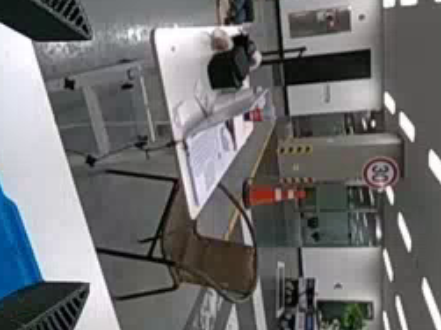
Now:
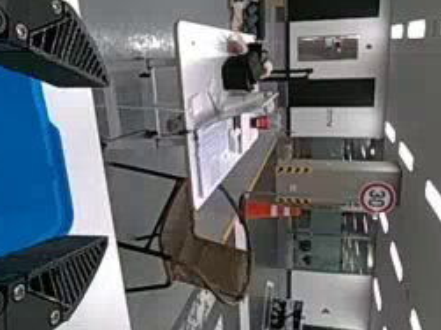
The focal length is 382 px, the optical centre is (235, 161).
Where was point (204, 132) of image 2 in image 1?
[194, 139]
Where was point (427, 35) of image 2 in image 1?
[421, 2]
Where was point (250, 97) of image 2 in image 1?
[240, 94]
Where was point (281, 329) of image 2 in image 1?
[296, 307]
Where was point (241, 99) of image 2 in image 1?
[231, 97]
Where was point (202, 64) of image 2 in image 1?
[186, 68]
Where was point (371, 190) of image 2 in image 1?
[374, 165]
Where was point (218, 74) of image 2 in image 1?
[204, 75]
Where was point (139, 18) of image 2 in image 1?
[121, 17]
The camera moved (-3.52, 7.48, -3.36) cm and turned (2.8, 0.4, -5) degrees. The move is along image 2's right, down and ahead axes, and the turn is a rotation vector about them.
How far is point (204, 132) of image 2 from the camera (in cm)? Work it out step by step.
In image 1: (194, 139)
Lens distortion: small
With the camera's turn undone = (194, 139) rotated by (-2.8, -0.4, 5) degrees = (193, 154)
Shift in y = 154 - 132 = 22 px
Pixels from centre = 154 - 161 = -7 px
Depth = (focal length * move down - pixels from centre * move ahead) / shift = (382 * 7.48 - (-7) * (-3.36)) / 22 = (2857.36 - 23.52) / 22 = 2833.84 / 22 = 128.8 cm
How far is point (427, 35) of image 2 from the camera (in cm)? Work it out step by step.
In image 1: (421, 2)
Lens distortion: small
With the camera's turn undone = (421, 2) rotated by (-2.8, -0.4, 5) degrees = (427, 40)
Shift in y = 40 - 35 = 5 px, too small to triangulate
Depth ~ 616.5 cm
